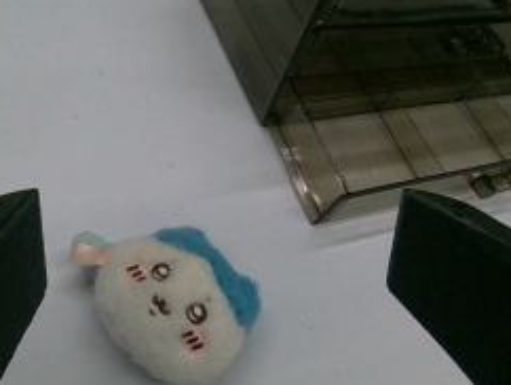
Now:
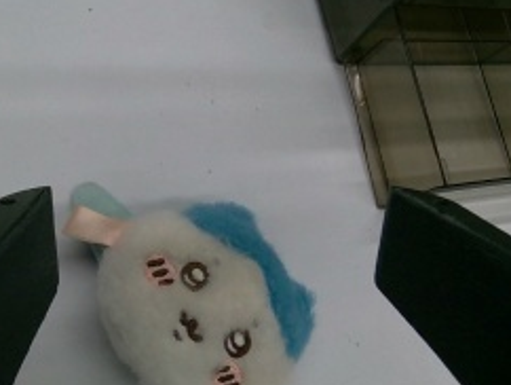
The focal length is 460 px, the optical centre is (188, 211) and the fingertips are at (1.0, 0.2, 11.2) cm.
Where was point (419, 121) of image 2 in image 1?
[327, 159]
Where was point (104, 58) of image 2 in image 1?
[87, 146]
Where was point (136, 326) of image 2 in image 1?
[122, 311]
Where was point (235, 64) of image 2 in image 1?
[185, 138]
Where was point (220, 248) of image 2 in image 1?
[176, 251]
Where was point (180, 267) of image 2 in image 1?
[150, 268]
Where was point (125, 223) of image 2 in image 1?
[111, 248]
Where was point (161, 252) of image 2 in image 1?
[136, 260]
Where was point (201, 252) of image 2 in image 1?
[163, 256]
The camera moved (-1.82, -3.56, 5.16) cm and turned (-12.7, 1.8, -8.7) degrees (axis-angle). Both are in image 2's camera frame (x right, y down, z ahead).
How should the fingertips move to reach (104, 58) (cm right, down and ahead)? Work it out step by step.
In image 1: (87, 146)
Lens distortion: small
Without the rotation = (87, 146) rotated by (12.7, -1.8, 8.7) degrees = (85, 19)
Disparity in y = 19 − 58 = -39 px
Pixels from centre = 19 − 211 = -192 px
Depth = (focal length × move down − pixels from centre × move ahead) ÷ disparity = (460 × (-3.56) − (-192) × 5.16) ÷ (-39) = (-1637.6 − (-990.72)) ÷ (-39) = -646.88 ÷ (-39) = 16.6 cm
Right of the camera = (x − centre x) × depth ÷ focal length = (104 − 188) × 16.6 ÷ 460 = -3.0 cm
Down from the camera = (y − centre y) × depth ÷ focal length = (58 − 211) × 16.6 ÷ 460 = -5.5 cm
Offset = (right, down, depth) − fingertips = (-3.0, -5.5, 16.6) − (1.0, 0.2, 11.2) = (-4.0, -5.7, 5.4) cm
Between the fingers? no
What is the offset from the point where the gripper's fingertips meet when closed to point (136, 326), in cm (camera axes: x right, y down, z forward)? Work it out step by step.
In image 1: (122, 311)
Lens distortion: small
Without the rotation = (122, 311) rotated by (12.7, -1.8, 8.7) degrees = (102, 196)
Disparity in y = 196 − 326 = -130 px
Pixels from centre = 196 − 211 = -15 px
Depth = (focal length × move down − pixels from centre × move ahead) ÷ disparity = (460 × (-3.56) − (-15) × 5.16) ÷ (-130) = (-1637.6 − (-77.4)) ÷ (-130) = -1560.2 ÷ (-130) = 12.0 cm
Right of the camera = (x − centre x) × depth ÷ focal length = (136 − 188) × 12.0 ÷ 460 = -1.4 cm
Down from the camera = (y − centre y) × depth ÷ focal length = (326 − 211) × 12.0 ÷ 460 = 3.0 cm
Offset = (right, down, depth) − fingertips = (-1.4, 3.0, 12.0) − (1.0, 0.2, 11.2) = (-2.4, 2.8, 0.8) cm
Between the fingers? no
